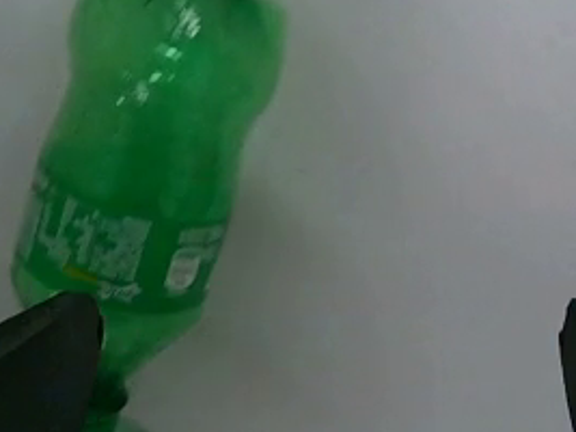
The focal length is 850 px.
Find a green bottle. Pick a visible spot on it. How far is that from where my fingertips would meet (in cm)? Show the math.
Where the fingertips would meet: pixel (326, 315), depth ≈ 14.9 cm
Green bottle: pixel (147, 180), depth ≈ 23.4 cm
Forward = object depth - fingertip depth = 23.4 - 14.9 = 8.5 cm
Right of the fingertips ≈ -5.2 cm
Down from the fingertips ≈ -2.8 cm
Distance = sqrt(forward^2 + right^2 + down^2) = sqrt(8.5^2 + (-5.2)^2 + (-2.8)^2) = 10.4 cm
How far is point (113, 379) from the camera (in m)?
0.267
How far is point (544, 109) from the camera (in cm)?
28.9
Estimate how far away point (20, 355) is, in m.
0.118
